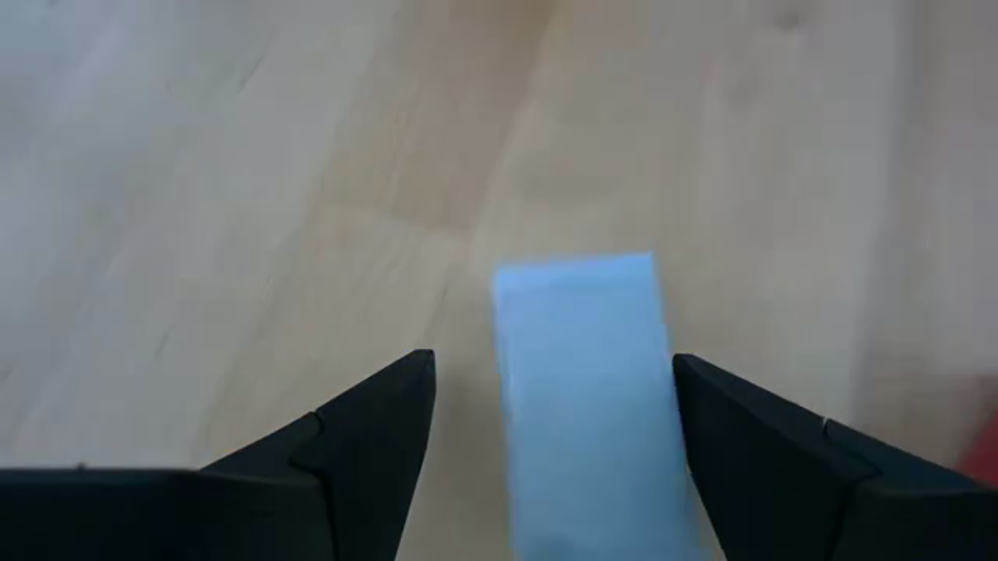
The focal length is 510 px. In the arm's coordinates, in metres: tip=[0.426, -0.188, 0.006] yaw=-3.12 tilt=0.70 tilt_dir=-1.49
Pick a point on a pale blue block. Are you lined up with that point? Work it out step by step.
Pale blue block: at (590, 388)
Where the gripper would land if lowered vertically: (550, 373)
Offset right in the picture ≈ 0.008 m
Offset up in the picture ≈ -0.004 m
Picture right, in the arm's axes = (cos(yaw), sin(yaw)) = (cos(-3.12), sin(-3.12)) = (-1.000, -0.022)
Picture up, in the arm's axes = (-sin(yaw), cos(yaw)) = (0.022, -1.000)
Move = offset right × picture right + offset up × picture up = 0.008 × (-1.000, -0.022) + (-0.004) × (0.022, -1.000) = (-0.008, 0.004) m
New position = tip + move = (0.426, -0.188) + (-0.008, 0.004) = (0.418, -0.184) m
Distance to move = √((-0.008)² + 0.004²) = 0.009 m
Lined up (within 0.02 m)? 0.009 < 0.02, so yes
